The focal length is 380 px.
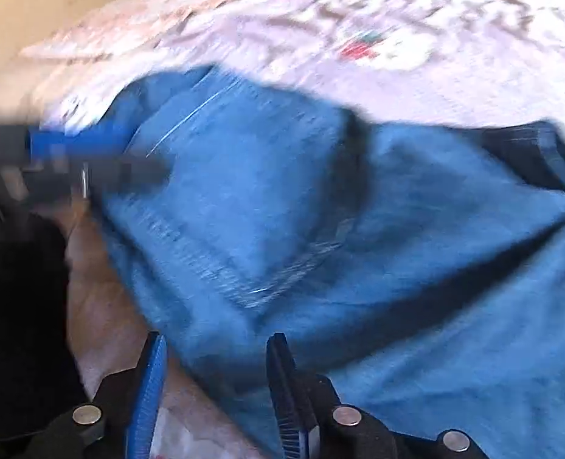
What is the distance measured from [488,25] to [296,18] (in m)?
0.234

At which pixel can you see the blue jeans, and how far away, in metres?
(401, 241), 0.144 metres

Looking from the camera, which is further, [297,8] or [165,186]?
[297,8]

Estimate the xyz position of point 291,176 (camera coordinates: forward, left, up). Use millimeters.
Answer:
(191, -5, 27)

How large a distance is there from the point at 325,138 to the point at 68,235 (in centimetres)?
21.6

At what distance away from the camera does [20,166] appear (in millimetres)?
98

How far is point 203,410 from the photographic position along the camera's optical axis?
0.523 ft

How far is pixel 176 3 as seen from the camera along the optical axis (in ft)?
2.392

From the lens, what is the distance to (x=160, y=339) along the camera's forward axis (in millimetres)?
104

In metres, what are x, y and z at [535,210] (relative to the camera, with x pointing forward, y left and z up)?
(0.129, -0.106, 0.009)

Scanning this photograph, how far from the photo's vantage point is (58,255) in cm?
25.9

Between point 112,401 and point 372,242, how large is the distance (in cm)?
11.4

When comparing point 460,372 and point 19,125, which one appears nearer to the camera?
point 460,372

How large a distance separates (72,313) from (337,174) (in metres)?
0.197

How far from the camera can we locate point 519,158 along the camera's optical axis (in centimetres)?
15.7

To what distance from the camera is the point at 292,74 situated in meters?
0.314

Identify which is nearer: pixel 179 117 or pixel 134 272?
pixel 134 272

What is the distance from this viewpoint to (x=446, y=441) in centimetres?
6.8
